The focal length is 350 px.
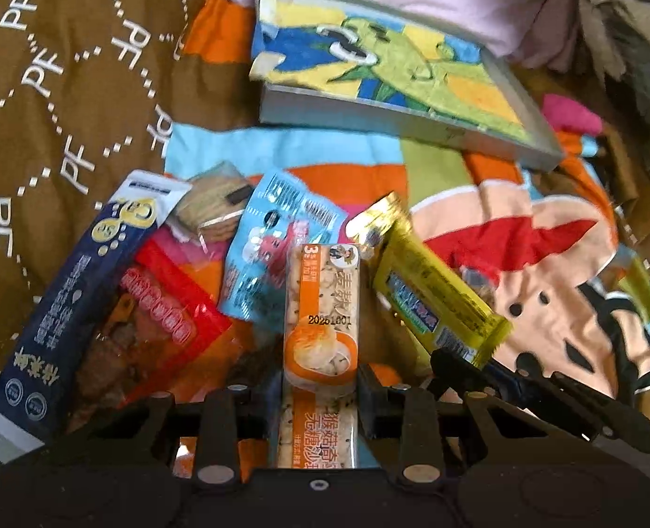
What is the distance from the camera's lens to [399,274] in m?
0.224

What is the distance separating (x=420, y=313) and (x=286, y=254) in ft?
0.294

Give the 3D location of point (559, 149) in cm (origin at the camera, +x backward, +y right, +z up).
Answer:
(-34.1, 28.2, 14.4)

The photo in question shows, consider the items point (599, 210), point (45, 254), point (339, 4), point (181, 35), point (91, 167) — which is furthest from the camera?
point (339, 4)

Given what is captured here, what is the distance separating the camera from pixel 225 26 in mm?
286

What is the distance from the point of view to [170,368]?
0.542ft

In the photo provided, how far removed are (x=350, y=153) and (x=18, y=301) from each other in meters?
0.254

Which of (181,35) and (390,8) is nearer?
(181,35)

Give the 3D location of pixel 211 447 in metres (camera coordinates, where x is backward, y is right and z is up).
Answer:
(-0.065, -0.024, -0.039)

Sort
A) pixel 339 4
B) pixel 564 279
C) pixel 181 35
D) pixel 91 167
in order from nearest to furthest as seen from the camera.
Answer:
pixel 91 167 → pixel 181 35 → pixel 564 279 → pixel 339 4

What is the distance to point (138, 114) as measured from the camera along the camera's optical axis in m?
0.199

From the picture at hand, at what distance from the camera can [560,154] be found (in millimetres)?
328

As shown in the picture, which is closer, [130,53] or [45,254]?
[45,254]

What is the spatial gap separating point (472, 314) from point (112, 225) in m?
0.200

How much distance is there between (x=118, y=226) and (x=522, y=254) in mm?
331

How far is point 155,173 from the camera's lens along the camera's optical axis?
0.217m

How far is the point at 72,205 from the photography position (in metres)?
0.159

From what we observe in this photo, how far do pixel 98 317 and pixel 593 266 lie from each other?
1.368 feet

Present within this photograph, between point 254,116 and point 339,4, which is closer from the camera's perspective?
point 254,116

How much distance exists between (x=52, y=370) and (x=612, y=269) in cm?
45.7

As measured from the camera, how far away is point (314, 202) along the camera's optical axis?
8.51 inches

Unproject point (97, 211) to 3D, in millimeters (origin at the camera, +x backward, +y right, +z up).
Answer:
(-177, -135, 34)

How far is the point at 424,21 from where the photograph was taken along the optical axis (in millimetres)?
399
